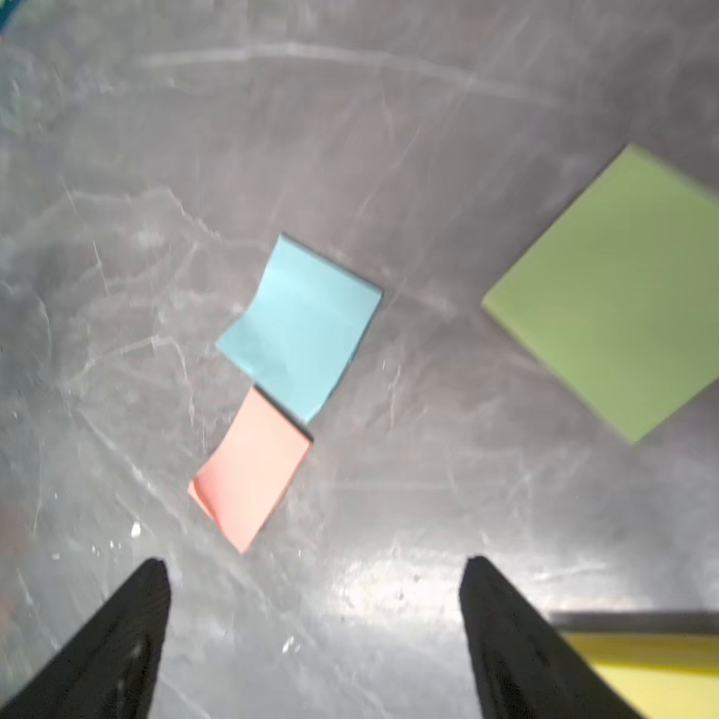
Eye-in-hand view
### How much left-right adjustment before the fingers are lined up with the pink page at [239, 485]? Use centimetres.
left by 4.1 cm

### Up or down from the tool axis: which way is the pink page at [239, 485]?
down

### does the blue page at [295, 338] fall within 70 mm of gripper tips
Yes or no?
no

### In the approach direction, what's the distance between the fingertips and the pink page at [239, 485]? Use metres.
about 0.134 m

